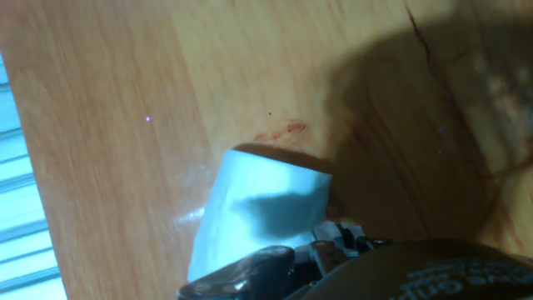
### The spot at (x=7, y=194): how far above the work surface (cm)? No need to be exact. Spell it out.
Zero centimetres.

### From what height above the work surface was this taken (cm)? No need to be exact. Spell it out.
Thirty-five centimetres.

